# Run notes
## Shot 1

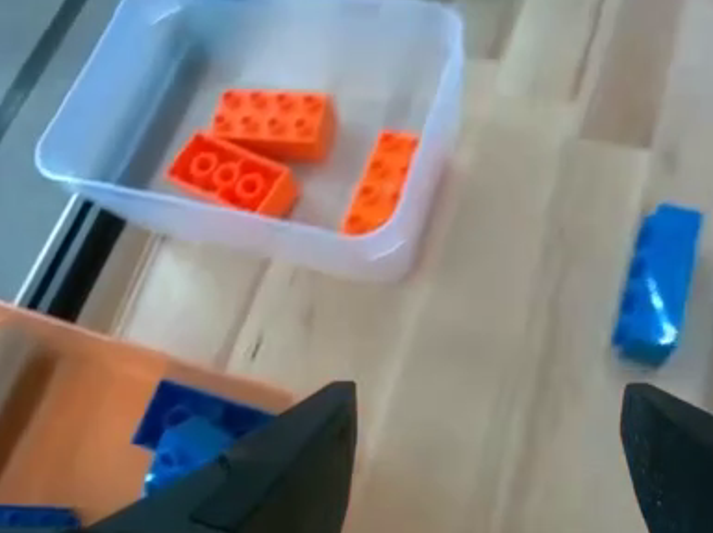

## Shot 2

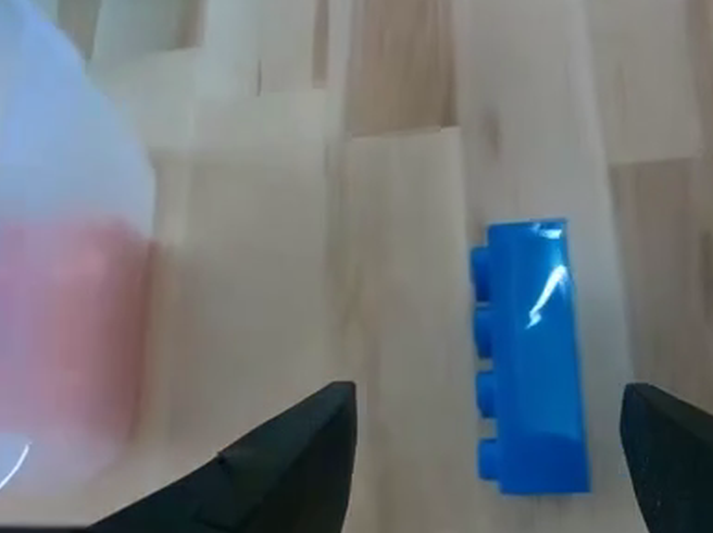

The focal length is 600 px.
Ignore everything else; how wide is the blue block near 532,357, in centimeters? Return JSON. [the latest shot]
{"estimate_cm": 2.2}
